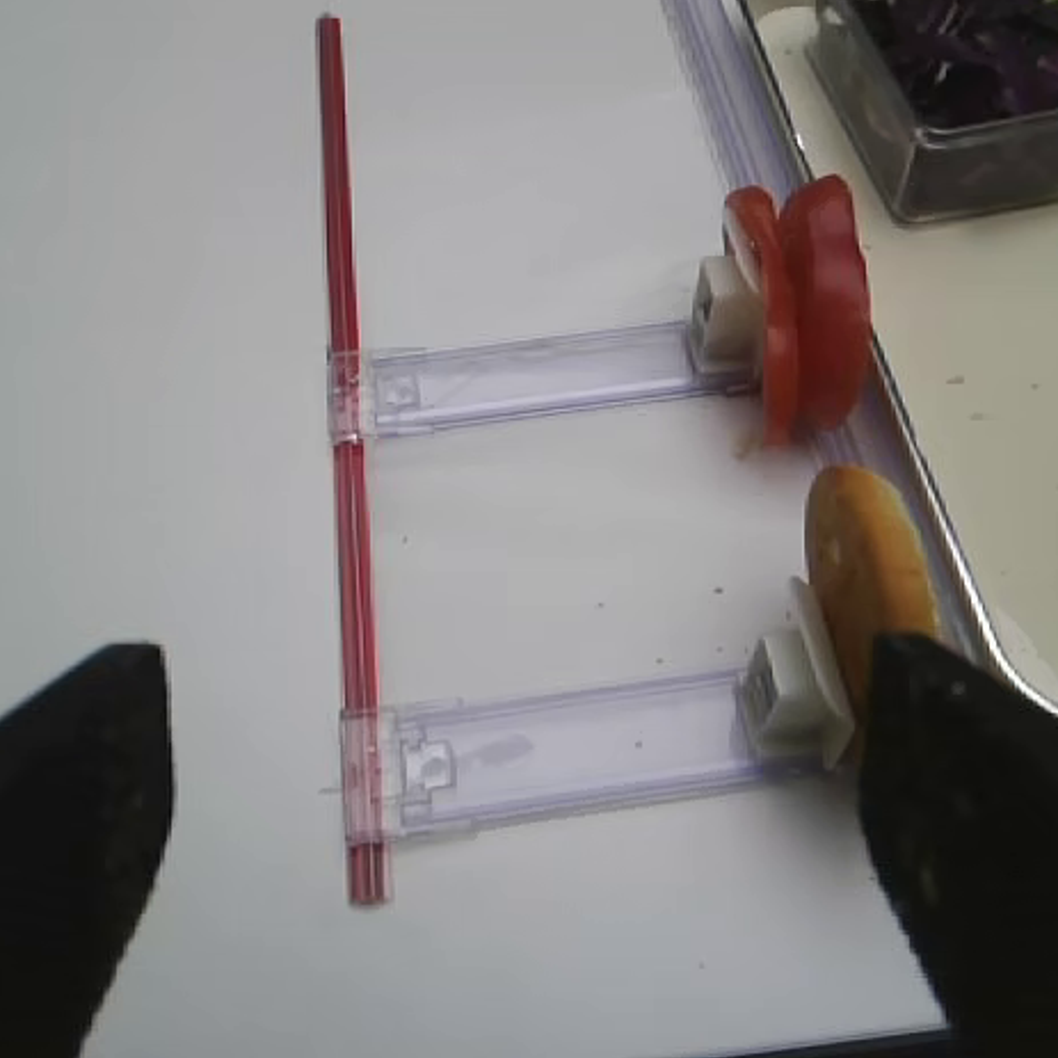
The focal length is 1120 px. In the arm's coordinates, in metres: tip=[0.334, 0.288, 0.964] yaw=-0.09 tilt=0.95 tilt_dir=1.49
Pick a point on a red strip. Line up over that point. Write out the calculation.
Red strip: pixel (353, 510)
Spot straight below the gripper: (523, 996)
Error right in the image ~ -0.053 m
Error up in the image ~ 0.146 m
Image right, in the arm's axes = (cos(yaw), sin(yaw)) = (cos(-0.09), sin(-0.09)) = (0.996, -0.090)
Image up, in the arm's axes = (-sin(yaw), cos(yaw)) = (0.090, 0.996)
Move = error right * image right + error up * image up = -0.053 * (0.996, -0.090) + 0.146 * (0.090, 0.996) = (-0.040, 0.150) m
Target = tip + move = (0.334, 0.288) + (-0.040, 0.150) = (0.294, 0.438) m
Distance to move = sqrt((-0.040)**2 + 0.150**2) = 0.155 m
Lined up before the move (within 0.02 m)? 0.155 >= 0.02, so no
